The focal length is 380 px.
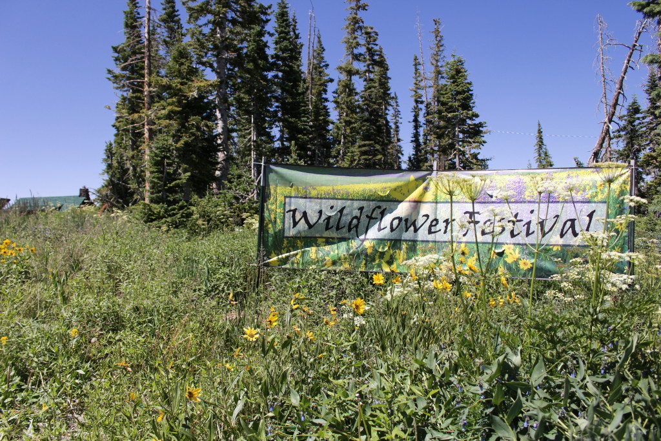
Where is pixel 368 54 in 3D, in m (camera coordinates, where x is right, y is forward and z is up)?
(3.85, 38.41, 16.92)

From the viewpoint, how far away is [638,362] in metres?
1.84

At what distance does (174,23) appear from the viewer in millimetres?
37125

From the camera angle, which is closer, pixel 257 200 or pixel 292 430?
pixel 292 430

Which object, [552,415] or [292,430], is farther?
[292,430]

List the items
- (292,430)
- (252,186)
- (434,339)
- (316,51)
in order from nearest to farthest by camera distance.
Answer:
(292,430), (434,339), (252,186), (316,51)

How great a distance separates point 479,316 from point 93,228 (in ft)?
27.7

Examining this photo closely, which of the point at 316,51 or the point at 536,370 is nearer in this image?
the point at 536,370

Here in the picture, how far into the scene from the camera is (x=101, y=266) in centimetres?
550

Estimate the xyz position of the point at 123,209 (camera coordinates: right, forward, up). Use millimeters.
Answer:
(-11391, 20734, 604)

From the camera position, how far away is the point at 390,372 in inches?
90.0

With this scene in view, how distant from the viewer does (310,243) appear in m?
5.33

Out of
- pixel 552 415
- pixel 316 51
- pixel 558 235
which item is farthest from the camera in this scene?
pixel 316 51

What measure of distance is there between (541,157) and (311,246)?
73256mm

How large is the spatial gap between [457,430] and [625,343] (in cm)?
97

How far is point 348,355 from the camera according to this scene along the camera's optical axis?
2551 millimetres

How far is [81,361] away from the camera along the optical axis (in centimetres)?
343

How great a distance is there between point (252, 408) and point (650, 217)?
17.9m

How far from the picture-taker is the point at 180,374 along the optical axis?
2875 mm

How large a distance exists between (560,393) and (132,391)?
2838 mm

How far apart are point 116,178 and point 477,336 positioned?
79.7 feet

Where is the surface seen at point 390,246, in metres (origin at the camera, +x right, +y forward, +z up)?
(0.83, 5.24, -0.37)

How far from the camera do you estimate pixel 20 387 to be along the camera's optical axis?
313 centimetres
